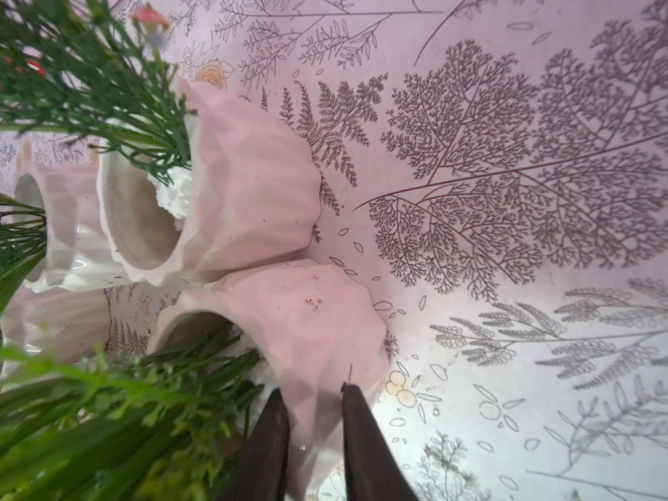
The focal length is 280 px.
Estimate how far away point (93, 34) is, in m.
0.078
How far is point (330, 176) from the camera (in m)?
0.163
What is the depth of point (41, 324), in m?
0.262
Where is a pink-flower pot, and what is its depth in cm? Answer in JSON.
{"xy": [254, 195], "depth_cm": 12.2}
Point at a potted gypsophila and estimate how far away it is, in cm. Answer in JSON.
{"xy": [23, 67], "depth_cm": 8.0}
